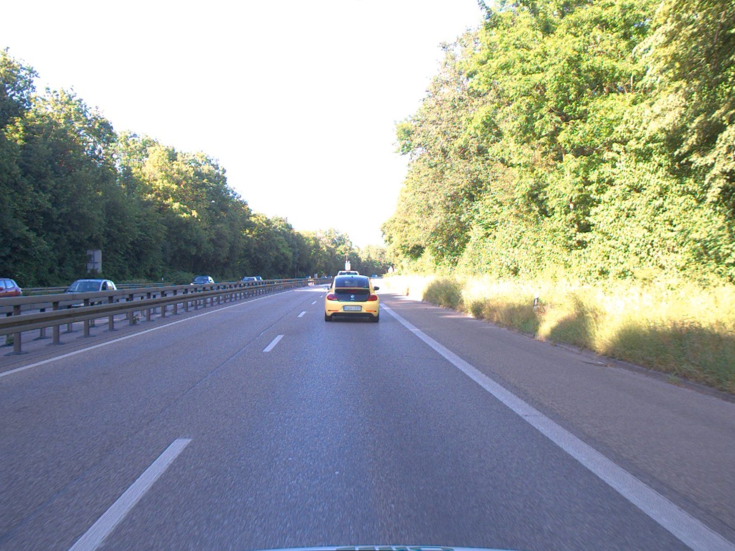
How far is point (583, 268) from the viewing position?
85.1 ft

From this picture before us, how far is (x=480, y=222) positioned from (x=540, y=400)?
3416 centimetres

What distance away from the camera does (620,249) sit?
896 inches

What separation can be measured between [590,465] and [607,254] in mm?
18941

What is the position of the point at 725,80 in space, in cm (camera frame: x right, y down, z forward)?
(749, -390, 1562)

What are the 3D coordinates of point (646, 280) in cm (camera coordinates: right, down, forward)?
(767, 14, 2051)

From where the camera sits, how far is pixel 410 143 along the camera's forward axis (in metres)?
57.4

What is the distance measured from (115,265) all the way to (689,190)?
63346 mm

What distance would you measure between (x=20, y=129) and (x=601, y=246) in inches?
2100

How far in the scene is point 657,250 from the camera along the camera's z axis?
20802 mm

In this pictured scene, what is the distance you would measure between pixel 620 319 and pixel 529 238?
18.7 metres

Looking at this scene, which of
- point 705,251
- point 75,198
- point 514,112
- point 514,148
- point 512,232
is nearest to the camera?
point 705,251

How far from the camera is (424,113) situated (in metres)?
54.9

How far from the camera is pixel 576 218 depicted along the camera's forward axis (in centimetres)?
2736

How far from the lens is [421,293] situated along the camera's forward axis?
1931 inches

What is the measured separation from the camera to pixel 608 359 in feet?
47.7

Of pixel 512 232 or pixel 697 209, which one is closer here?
pixel 697 209

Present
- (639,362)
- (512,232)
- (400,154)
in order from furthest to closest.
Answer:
(400,154) > (512,232) > (639,362)

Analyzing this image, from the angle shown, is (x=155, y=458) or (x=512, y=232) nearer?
(x=155, y=458)

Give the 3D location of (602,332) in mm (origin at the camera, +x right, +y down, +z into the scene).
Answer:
(4737, 1100, 15007)

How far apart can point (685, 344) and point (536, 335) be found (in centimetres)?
826

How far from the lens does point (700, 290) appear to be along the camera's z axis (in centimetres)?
1742

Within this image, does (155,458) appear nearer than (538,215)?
Yes
